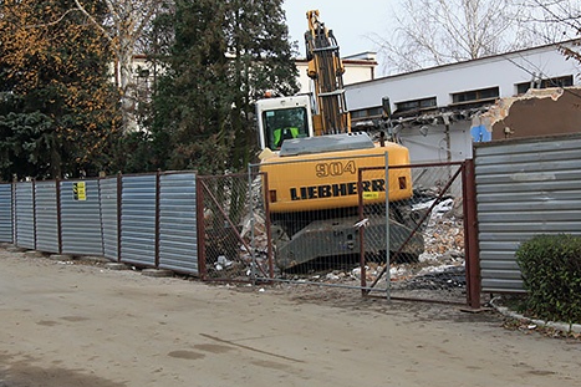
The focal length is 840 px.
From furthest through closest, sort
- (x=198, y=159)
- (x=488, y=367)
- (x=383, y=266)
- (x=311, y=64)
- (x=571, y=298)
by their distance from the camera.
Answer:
(x=198, y=159), (x=311, y=64), (x=383, y=266), (x=571, y=298), (x=488, y=367)

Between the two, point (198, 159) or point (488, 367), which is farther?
point (198, 159)

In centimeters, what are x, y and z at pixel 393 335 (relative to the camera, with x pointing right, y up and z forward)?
(126, -173, 1019)

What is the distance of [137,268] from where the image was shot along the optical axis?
19.8 metres

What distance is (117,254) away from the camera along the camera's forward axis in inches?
814

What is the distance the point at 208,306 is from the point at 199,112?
16.1 m

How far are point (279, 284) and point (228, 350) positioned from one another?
575cm

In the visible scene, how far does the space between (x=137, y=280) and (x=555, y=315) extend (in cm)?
999

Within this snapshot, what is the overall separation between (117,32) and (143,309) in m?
18.5

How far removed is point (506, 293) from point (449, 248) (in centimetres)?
731

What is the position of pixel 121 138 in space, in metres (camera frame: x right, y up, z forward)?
(-6.51, 2.12, 32.71)

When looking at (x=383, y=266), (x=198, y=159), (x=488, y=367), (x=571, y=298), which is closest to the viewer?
(x=488, y=367)

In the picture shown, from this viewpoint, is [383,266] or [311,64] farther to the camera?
[311,64]

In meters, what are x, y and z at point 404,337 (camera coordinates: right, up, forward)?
(1.37, -1.72, 9.99)

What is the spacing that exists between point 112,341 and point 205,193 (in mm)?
6326

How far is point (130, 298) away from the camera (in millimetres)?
14894

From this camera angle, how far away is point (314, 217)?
15.9m

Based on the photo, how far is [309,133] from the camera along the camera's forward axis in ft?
67.4

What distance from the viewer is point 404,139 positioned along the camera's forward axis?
3106 centimetres

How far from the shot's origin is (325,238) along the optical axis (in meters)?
15.4

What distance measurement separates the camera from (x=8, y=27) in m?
31.8

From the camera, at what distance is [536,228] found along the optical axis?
424 inches
